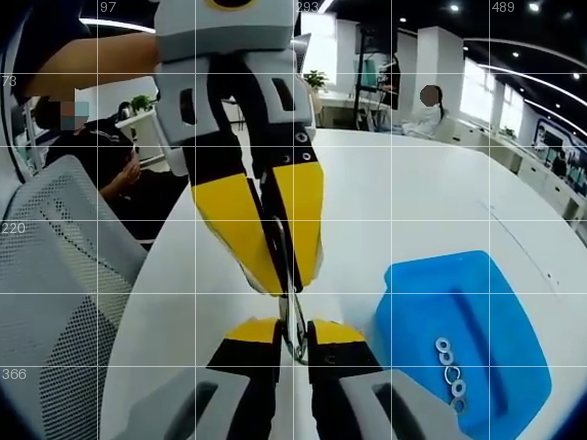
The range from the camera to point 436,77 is 257 centimeters.
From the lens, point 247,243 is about 8 centimeters away.
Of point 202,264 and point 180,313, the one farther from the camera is point 202,264.
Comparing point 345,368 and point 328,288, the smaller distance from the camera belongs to point 345,368.
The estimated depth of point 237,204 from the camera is 8 centimeters.
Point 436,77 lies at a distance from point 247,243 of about 437 centimeters.
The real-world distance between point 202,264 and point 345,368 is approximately 19 centimeters.
